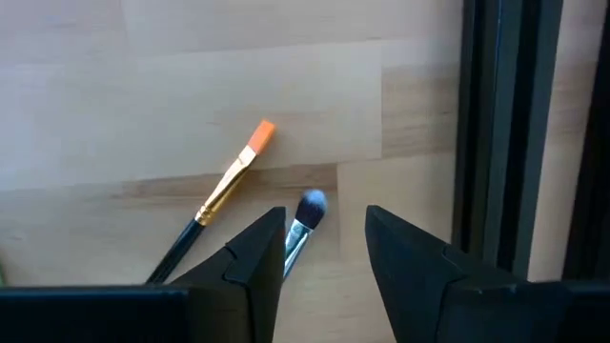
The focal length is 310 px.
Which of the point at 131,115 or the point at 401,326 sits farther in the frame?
the point at 131,115

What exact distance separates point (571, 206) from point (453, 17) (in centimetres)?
9.1

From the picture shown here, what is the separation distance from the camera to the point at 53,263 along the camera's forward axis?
12.4 cm

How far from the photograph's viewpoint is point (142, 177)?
0.12m

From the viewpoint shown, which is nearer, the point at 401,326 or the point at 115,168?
the point at 401,326

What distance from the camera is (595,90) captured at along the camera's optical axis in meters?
0.11

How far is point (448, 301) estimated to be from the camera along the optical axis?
0.197ft

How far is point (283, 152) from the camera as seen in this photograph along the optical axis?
11.7 centimetres

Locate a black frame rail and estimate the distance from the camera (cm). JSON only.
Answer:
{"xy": [496, 143], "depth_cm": 10.8}

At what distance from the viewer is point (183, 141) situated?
0.376ft

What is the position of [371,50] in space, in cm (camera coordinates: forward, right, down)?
(11.0, 2.4, -4.2)

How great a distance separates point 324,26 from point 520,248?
112 mm

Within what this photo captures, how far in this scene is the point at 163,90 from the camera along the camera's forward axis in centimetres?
11.0

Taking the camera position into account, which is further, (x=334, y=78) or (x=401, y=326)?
(x=334, y=78)

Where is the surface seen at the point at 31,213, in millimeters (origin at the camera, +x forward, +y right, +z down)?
(119, -105, 18)

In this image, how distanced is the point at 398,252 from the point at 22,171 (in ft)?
0.44

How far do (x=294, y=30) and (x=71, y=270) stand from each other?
12.9 centimetres

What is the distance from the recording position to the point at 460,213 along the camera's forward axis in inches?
4.81
